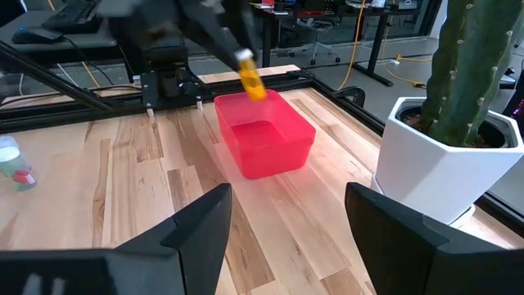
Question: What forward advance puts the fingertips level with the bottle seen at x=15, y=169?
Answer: 23.4 centimeters

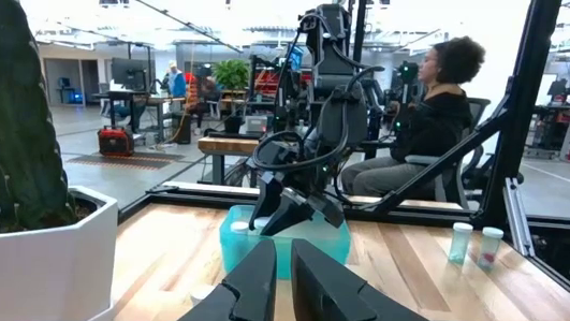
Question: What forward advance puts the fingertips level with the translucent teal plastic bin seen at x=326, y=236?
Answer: 35.1 centimeters

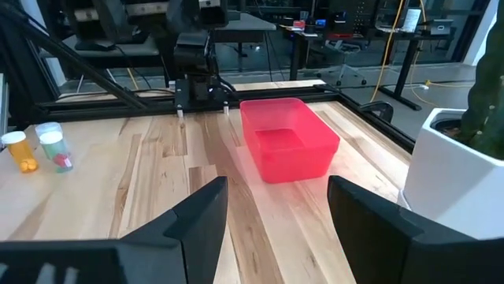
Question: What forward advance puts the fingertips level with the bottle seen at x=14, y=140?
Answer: 25.1 centimeters

